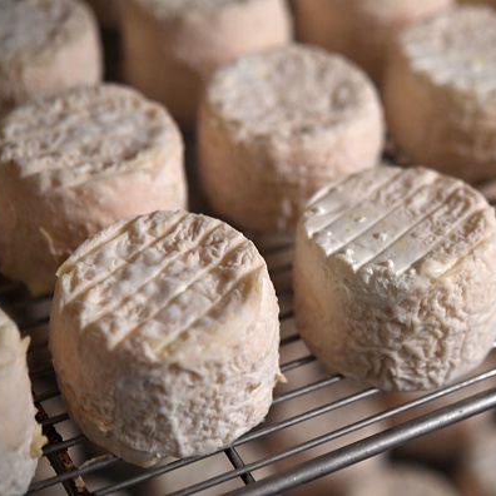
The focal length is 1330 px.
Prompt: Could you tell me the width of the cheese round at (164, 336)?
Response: 6.3 centimeters

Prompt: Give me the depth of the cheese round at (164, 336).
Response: 36.2 centimeters

